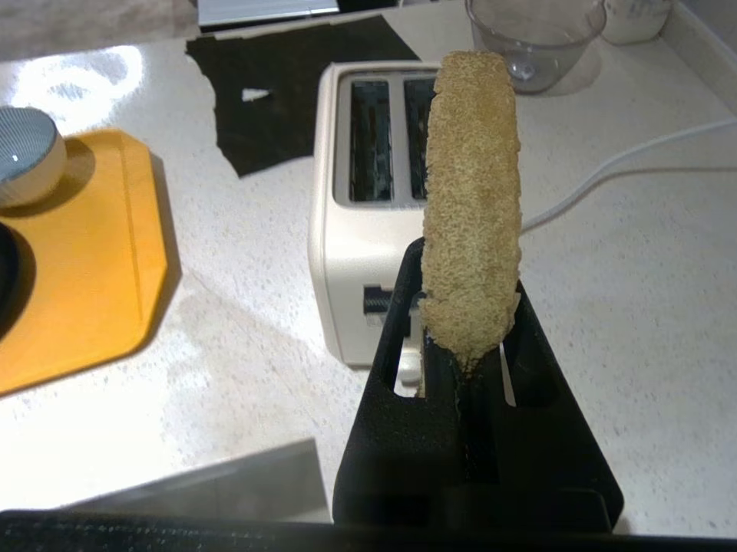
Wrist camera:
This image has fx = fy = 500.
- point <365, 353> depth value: 0.395 m
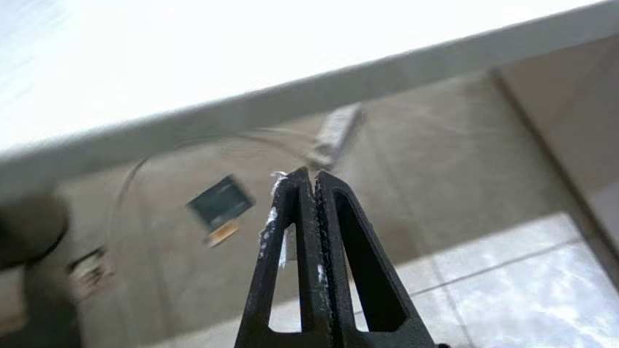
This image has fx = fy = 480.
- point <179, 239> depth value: 1.089 m
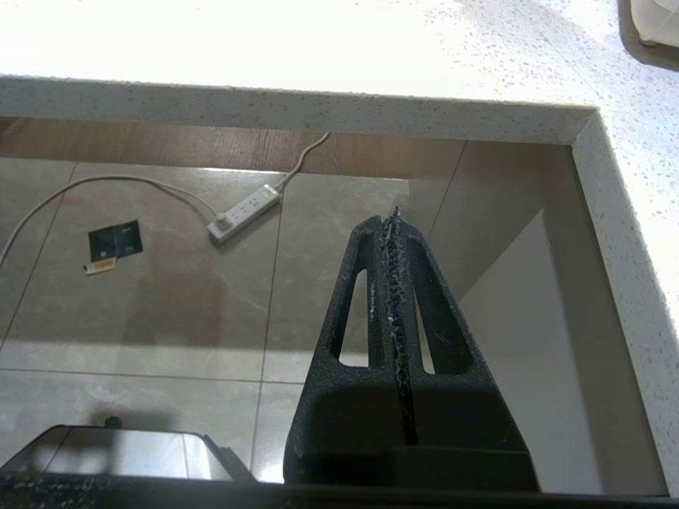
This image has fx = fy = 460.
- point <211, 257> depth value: 1.185 m
